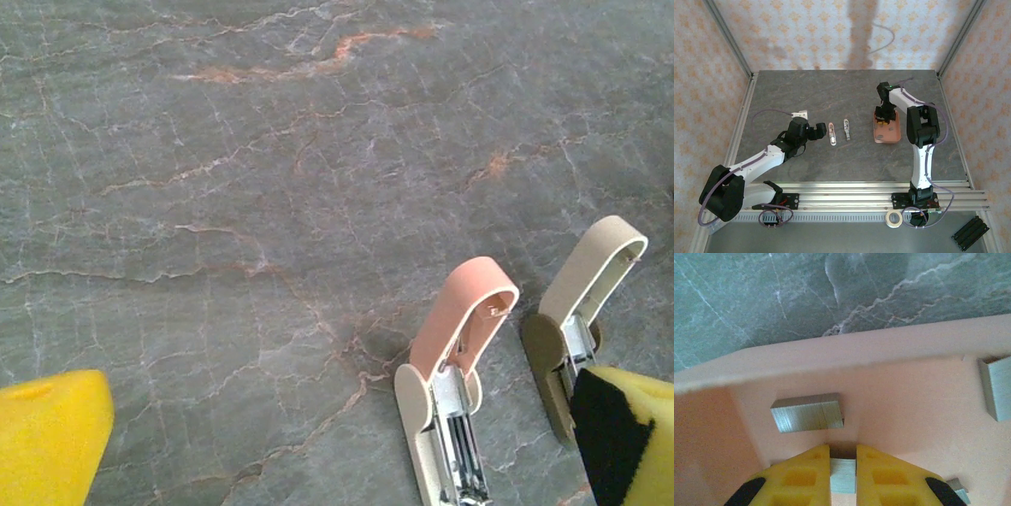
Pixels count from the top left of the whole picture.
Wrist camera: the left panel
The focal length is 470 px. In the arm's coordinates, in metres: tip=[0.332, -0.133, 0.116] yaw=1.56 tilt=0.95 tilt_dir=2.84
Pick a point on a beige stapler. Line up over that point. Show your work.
Beige stapler: pixel (583, 289)
Going straight down, the gripper lands at: (240, 417)
Offset right in the picture: about 0.136 m
Offset up in the picture: about 0.051 m
Picture right, in the arm's axes = (cos(yaw), sin(yaw)) = (cos(1.56), sin(1.56)) = (0.011, 1.000)
Picture up, in the arm's axes = (-sin(yaw), cos(yaw)) = (-1.000, 0.011)
Move = offset right * picture right + offset up * picture up = 0.136 * (0.011, 1.000) + 0.051 * (-1.000, 0.011) = (-0.050, 0.137) m
New position = tip + move = (0.332, -0.133) + (-0.050, 0.137) = (0.282, 0.004) m
Distance to move = sqrt((-0.050)^2 + 0.137^2) = 0.146 m
Lined up to begin with (within 0.02 m)? 0.146 >= 0.02, so no
